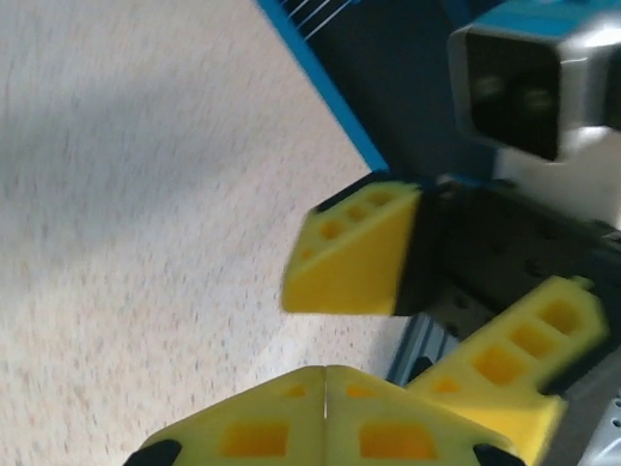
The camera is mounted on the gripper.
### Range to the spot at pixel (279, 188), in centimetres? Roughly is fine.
approximately 47 centimetres

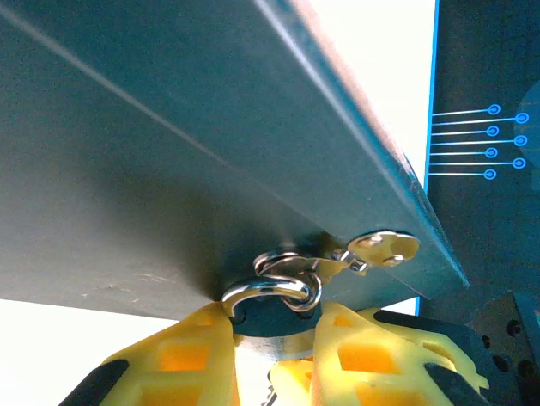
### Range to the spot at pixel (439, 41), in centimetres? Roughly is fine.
approximately 62 centimetres

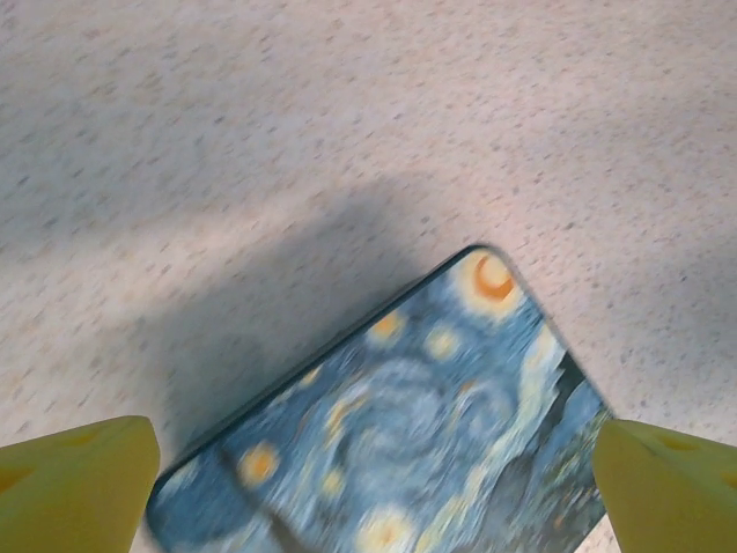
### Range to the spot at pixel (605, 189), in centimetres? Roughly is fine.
approximately 33 centimetres

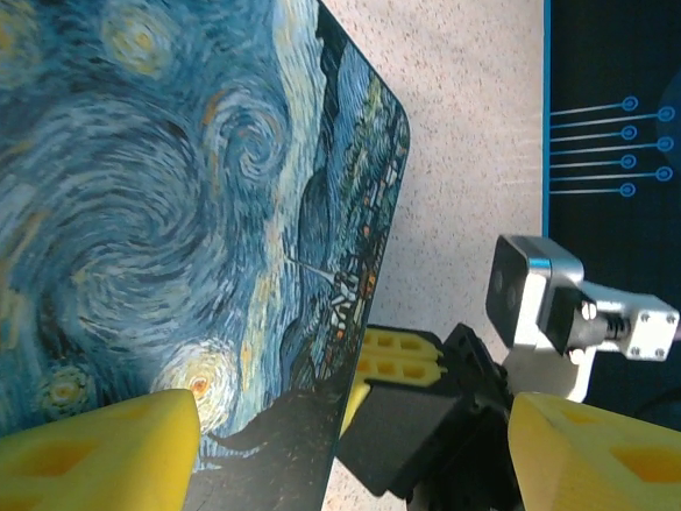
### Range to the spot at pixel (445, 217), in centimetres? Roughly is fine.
approximately 37 centimetres

